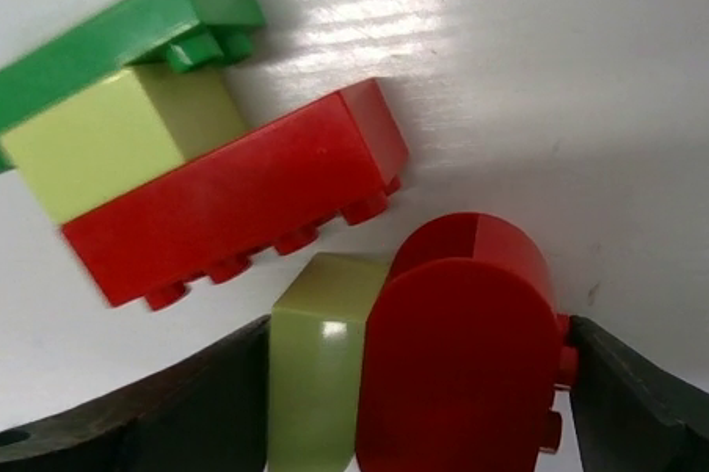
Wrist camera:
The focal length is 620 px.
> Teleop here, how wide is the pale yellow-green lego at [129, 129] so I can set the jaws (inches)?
0.7 inches
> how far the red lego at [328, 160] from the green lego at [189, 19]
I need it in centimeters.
3.3 centimeters
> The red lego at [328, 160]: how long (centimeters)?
6.8 centimeters
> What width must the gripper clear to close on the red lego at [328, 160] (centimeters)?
2.0 centimeters
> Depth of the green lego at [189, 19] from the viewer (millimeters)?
103 millimeters
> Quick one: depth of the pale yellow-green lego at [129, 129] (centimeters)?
11.0 centimeters
